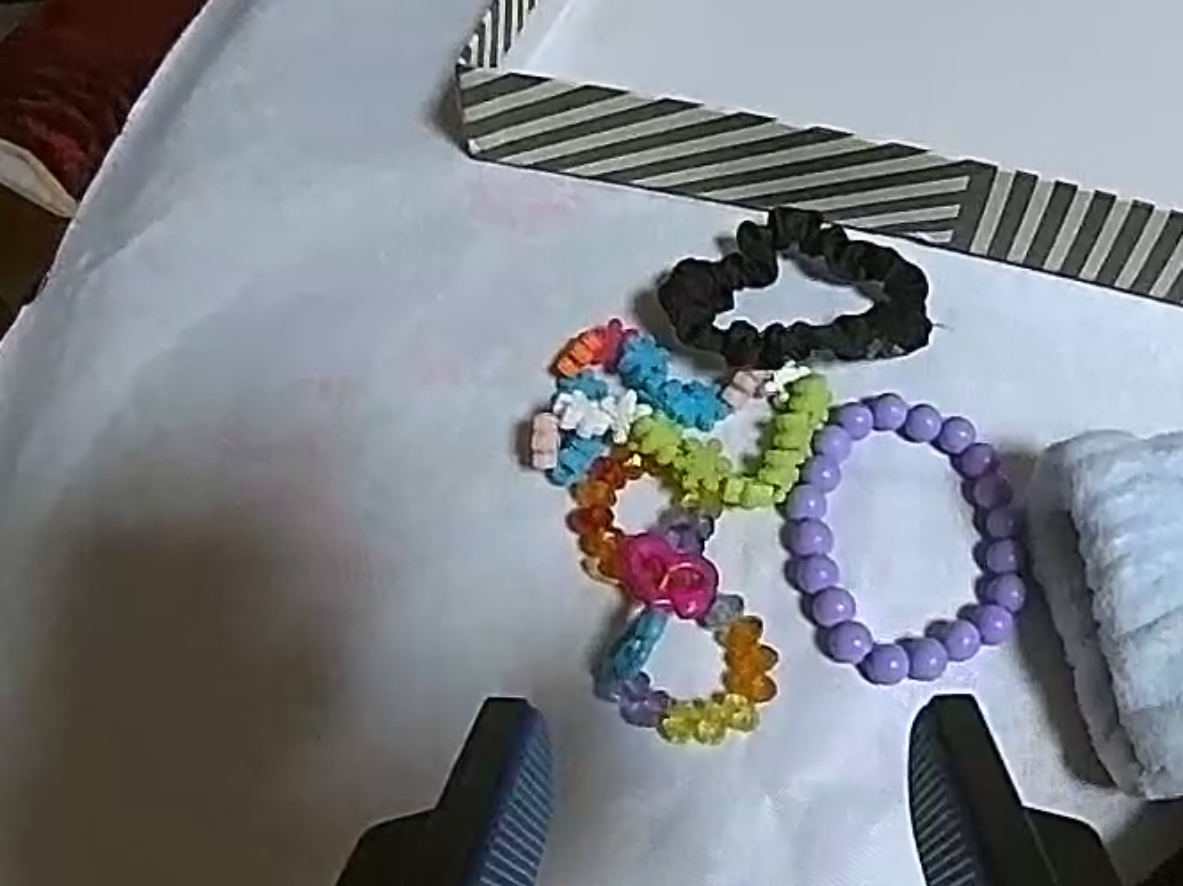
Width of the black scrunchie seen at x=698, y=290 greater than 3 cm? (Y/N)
Y
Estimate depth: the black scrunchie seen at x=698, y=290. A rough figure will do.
The depth of the black scrunchie seen at x=698, y=290 is 28 cm.
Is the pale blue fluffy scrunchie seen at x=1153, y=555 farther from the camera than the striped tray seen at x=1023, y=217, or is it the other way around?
Of the pale blue fluffy scrunchie seen at x=1153, y=555 and the striped tray seen at x=1023, y=217, the one sitting further away is the striped tray.
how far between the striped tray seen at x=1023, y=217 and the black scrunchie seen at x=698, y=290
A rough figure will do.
The striped tray seen at x=1023, y=217 and the black scrunchie seen at x=698, y=290 are 9 cm apart.
